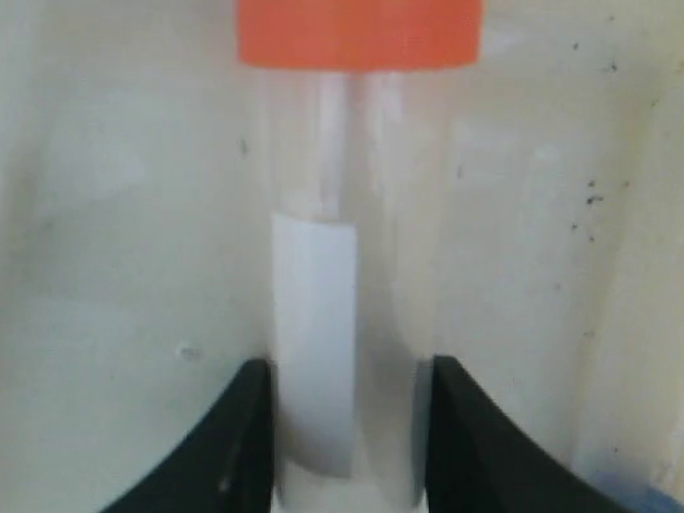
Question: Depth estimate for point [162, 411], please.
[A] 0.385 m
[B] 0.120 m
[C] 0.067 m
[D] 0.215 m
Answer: [B]

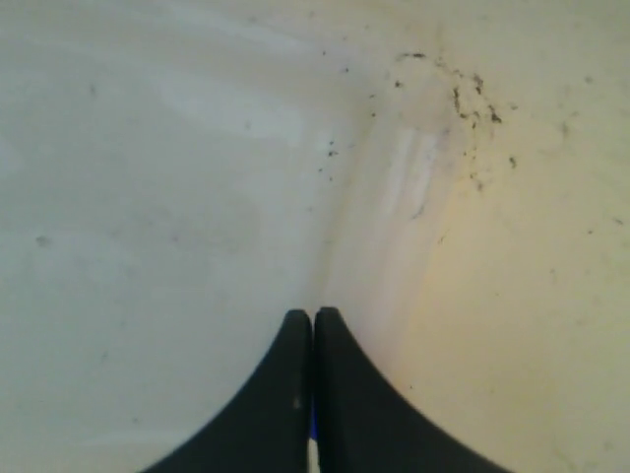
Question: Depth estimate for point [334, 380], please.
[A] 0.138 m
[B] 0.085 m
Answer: [B]

